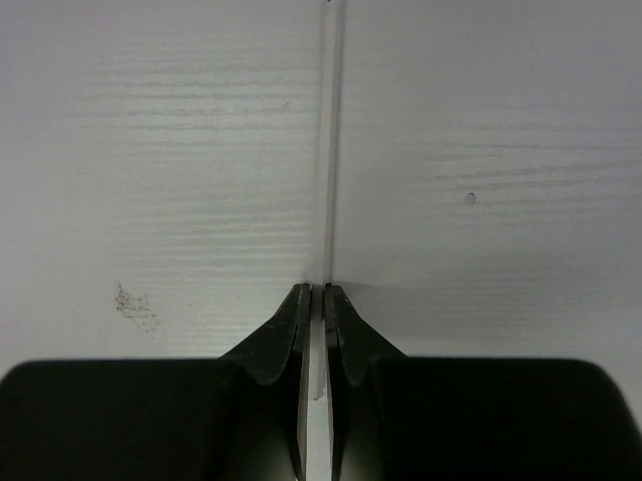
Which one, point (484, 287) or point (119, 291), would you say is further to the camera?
point (119, 291)

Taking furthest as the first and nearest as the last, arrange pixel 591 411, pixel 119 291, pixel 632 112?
pixel 119 291 → pixel 632 112 → pixel 591 411

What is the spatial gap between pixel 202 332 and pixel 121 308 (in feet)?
0.117

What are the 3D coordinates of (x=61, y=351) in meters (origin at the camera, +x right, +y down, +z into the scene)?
(-0.113, 0.050, 0.173)

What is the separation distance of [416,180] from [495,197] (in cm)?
2.7

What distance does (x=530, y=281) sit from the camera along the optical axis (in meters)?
0.139

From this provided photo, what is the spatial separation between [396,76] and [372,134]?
0.020 metres

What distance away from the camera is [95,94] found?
0.146 meters

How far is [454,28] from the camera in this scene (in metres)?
0.125

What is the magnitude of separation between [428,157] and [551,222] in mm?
48

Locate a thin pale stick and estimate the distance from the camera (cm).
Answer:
[330,150], 13.9 cm

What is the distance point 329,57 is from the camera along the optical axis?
132mm

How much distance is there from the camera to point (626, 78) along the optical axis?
122 mm

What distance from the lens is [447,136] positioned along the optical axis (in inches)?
5.23

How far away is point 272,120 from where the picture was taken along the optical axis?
139 mm

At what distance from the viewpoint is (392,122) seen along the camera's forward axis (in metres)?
0.134

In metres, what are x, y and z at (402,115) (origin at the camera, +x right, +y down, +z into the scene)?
(0.029, -0.042, 0.133)

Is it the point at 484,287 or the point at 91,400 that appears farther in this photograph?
the point at 484,287
